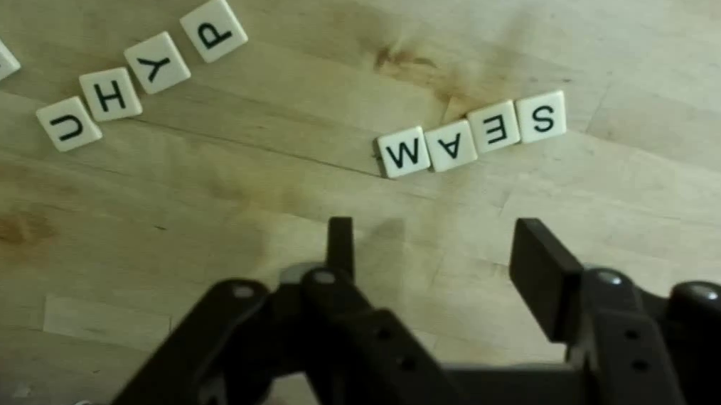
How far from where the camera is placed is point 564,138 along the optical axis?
0.225 m

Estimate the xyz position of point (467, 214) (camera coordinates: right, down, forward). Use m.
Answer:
(0.048, 0.005, 0.238)

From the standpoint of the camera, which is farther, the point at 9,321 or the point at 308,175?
the point at 9,321

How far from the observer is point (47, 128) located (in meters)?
0.201

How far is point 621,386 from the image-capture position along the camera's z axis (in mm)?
82

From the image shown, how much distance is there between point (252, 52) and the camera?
199mm

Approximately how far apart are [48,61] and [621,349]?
0.208m

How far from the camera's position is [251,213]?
0.229m

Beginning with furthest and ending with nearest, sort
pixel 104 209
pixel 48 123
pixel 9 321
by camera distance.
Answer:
pixel 9 321 > pixel 104 209 > pixel 48 123

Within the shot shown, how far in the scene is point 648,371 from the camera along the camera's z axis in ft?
0.287

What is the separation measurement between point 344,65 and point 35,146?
5.13 inches

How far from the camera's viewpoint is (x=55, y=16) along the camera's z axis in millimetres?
187

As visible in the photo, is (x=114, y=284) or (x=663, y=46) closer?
(x=663, y=46)

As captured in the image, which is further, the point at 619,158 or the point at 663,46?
the point at 619,158

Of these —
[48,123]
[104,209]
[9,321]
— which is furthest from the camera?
[9,321]

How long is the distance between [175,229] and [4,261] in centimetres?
8.0

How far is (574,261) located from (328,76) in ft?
0.381

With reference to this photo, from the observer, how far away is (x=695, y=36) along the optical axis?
0.689ft

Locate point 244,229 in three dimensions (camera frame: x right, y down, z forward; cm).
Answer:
(-5.2, 1.2, 23.3)

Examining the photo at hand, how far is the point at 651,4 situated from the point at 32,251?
27.7cm

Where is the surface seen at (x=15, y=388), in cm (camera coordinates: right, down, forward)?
(-17.8, 9.6, 26.2)

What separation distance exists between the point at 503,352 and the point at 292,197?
140mm

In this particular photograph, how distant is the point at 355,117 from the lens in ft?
0.701
